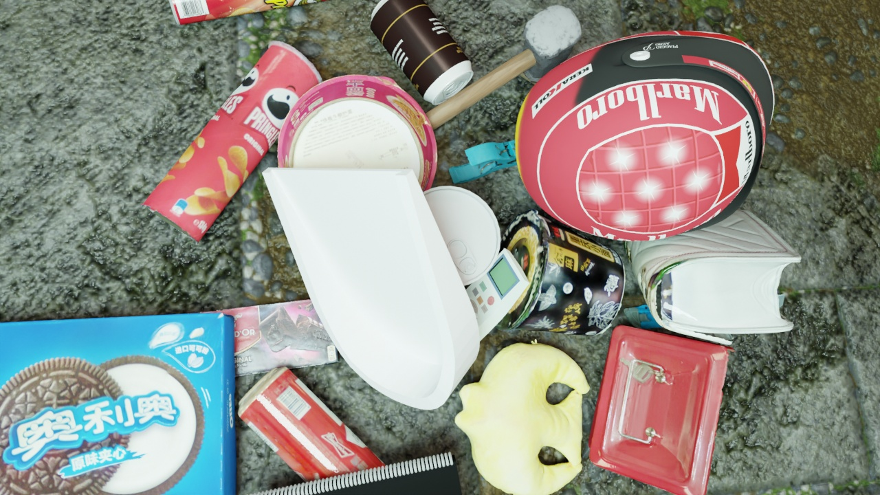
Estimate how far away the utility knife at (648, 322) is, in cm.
78.8
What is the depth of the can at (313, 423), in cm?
64.5
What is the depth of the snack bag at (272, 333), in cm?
68.3
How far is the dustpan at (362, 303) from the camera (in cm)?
60.5
